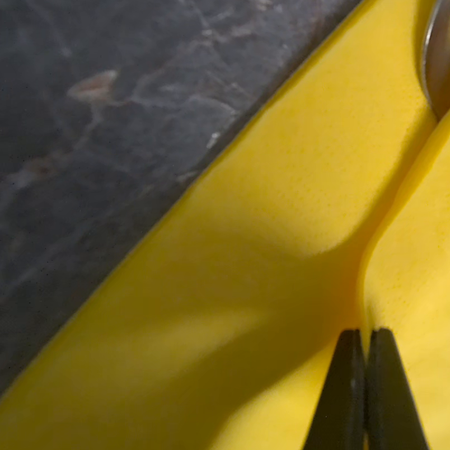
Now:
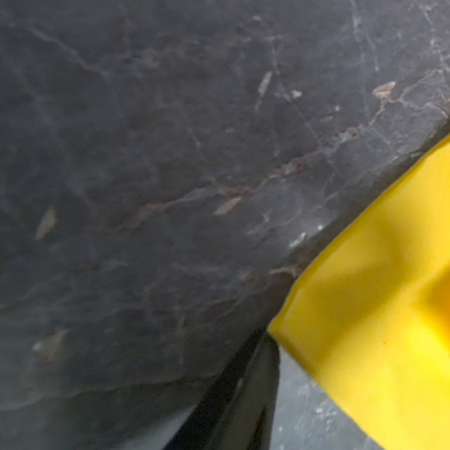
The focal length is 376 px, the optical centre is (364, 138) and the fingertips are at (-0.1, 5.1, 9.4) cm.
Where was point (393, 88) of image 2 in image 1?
[114, 81]
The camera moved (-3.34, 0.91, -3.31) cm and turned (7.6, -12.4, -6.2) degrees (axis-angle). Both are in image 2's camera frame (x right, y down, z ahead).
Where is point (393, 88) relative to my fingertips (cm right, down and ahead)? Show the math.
In image 1: (114, 81)
Lens distortion: small
Corrected for the turn = (114, 81) rotated by (-7.6, 12.4, 6.2) degrees = (224, 115)
Shift in x = 224 - 393 = -169 px
Pixels from centre = 224 - 364 = -140 px
Depth = (focal length * move right - pixels from centre * move ahead) / shift = (376 * (-3.34) - (-140) * (-3.31)) / (-169) = (-1255.84 - 463.4) / (-169) = -1719.24 / (-169) = 10.2 cm
Right of the camera = (x - centre x) * depth / focal length = (393 - 364) * 10.2 / 376 = 0.8 cm
Down from the camera = (y - centre y) * depth / focal length = (88 - 138) * 10.2 / 376 = -1.4 cm
From the fingertips = (right, down, depth) - fingertips = (0.8, -1.4, 10.2) - (-0.1, 5.1, 9.4) = (0.9, -6.5, 0.8) cm
Between the fingers? no
